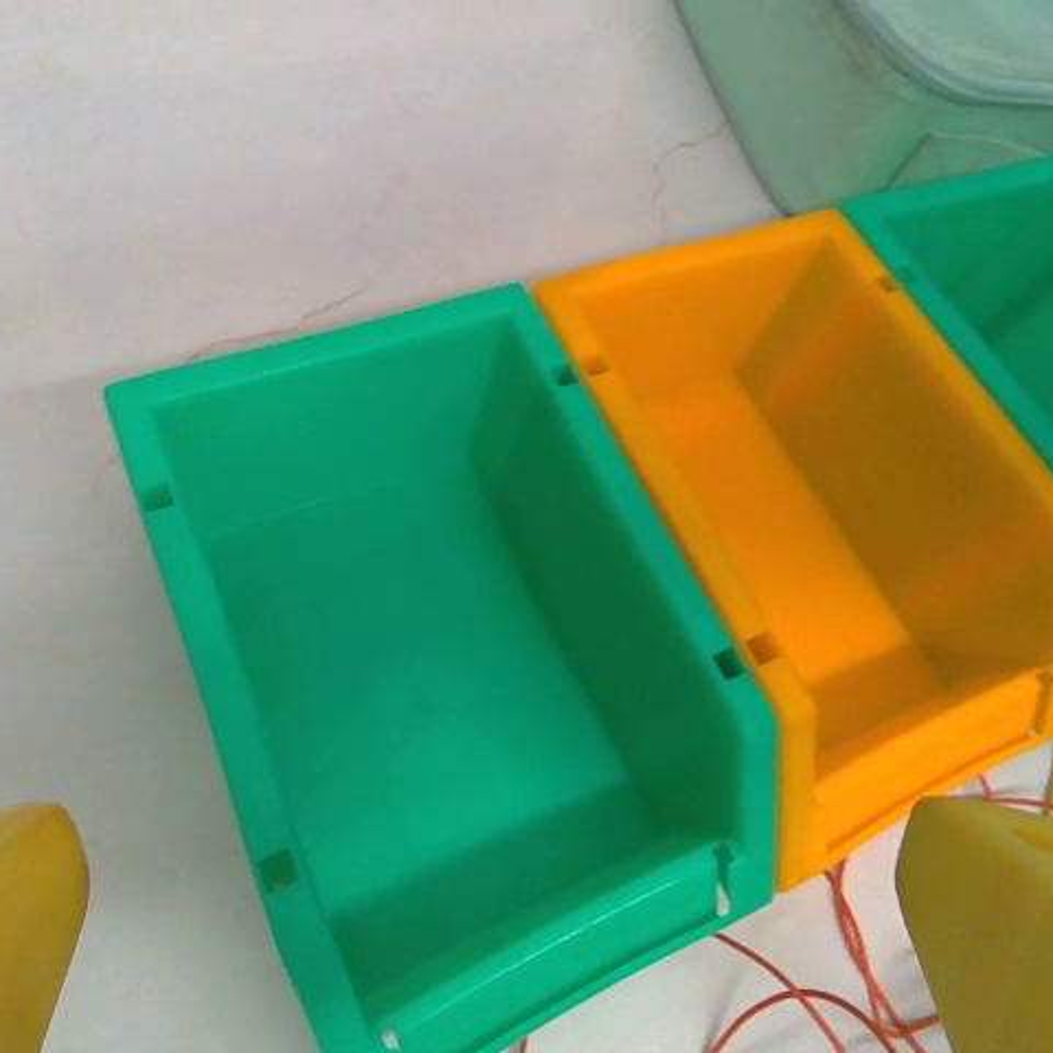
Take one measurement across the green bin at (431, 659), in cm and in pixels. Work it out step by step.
Actual size ≈ 18.0 cm
Edge pixels: (364, 325), (578, 999)
Apparent size = √((578 - 364)² + (999 - 325)²) = 707 px
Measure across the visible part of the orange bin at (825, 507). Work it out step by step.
Actual size ≈ 17.9 cm
Edge pixels: (745, 234), (969, 775)
Apparent size = √((969 - 745)² + (775 - 234)²) = 586 px
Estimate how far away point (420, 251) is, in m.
0.353
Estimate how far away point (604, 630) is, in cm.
25.0
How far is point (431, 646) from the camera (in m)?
0.275
